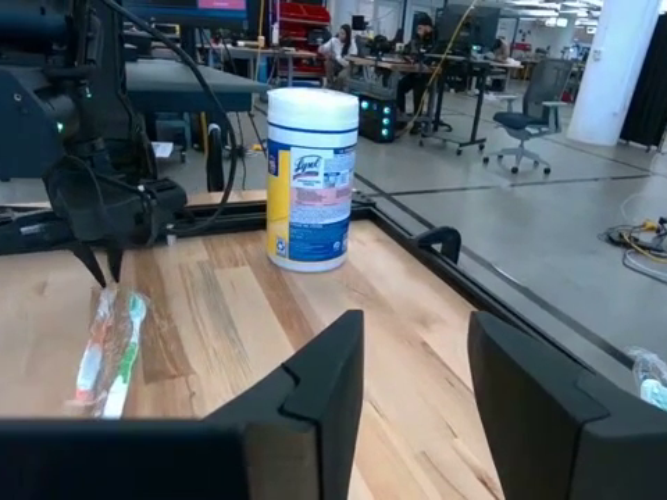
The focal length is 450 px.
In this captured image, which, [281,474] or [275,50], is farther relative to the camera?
[275,50]

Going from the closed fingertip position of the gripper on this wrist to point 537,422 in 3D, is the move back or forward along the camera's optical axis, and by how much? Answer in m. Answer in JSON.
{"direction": "back", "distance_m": 0.040}

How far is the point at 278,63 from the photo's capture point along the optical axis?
6141 mm

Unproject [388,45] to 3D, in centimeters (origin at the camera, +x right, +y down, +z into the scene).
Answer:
(65.6, -241.4, 527.9)

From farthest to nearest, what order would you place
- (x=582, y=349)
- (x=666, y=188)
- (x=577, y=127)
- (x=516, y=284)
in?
(x=577, y=127) > (x=666, y=188) > (x=516, y=284) > (x=582, y=349)

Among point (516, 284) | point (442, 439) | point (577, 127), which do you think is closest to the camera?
point (442, 439)

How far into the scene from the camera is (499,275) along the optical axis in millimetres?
2478

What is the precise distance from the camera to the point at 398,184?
12.775 ft

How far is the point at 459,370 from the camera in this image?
42.7 cm

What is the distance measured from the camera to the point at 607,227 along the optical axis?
325.5 cm

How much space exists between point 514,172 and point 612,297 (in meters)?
2.405

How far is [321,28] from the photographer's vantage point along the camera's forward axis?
5.962 metres

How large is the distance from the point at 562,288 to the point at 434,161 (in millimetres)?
2472

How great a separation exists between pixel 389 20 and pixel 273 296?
5.895 meters

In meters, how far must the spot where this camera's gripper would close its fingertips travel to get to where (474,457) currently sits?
0.282

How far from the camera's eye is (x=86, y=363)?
412 millimetres

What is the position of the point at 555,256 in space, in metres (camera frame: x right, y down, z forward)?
(1.414, 0.039, 2.759)

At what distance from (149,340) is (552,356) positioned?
0.432 meters

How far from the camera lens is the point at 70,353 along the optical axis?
1.394ft

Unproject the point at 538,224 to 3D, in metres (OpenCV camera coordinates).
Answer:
(1.530, -0.192, 3.241)

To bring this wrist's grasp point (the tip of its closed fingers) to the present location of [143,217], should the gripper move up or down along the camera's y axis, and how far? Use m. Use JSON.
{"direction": "up", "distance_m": 0.050}

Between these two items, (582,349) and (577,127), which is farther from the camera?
(577,127)

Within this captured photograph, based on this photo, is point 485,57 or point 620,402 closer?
point 620,402

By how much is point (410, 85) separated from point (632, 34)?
8.896 ft

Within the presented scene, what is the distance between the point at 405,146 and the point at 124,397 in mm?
5010

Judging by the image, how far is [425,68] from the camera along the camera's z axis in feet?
15.991

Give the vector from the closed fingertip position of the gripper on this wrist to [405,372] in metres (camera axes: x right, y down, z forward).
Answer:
(0.048, 0.097, 0.312)
